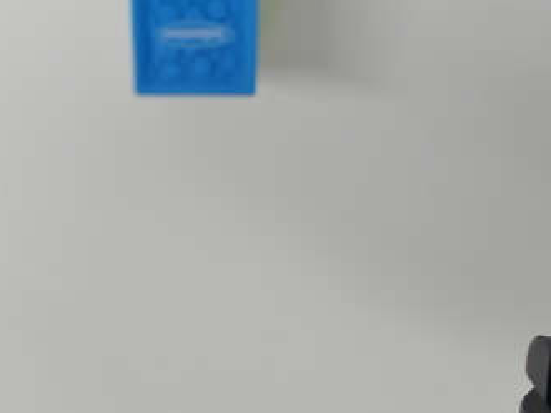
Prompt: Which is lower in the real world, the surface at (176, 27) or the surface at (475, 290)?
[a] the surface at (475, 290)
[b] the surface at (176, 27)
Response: [a] the surface at (475, 290)

